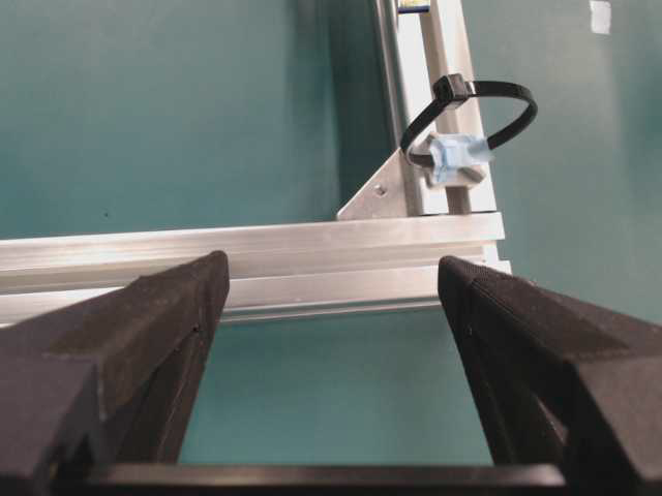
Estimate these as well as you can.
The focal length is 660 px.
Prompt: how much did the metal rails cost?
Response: i can't tell what the rails cost from a photo.

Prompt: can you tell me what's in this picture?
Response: a silver metal frame made of rails sits over a green surface, with a black zip tie and a bit of light blue tape near its corner, and dark gripper fingers reach in from the bottom.

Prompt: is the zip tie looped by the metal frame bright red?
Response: no, the zip tie is black.

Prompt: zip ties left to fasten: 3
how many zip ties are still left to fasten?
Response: there are 3 zip ties left to fasten.

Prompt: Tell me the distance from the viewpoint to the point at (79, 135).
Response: From the viewpoint of this photo, the point at (79, 135) is 25.8 centimetres away.

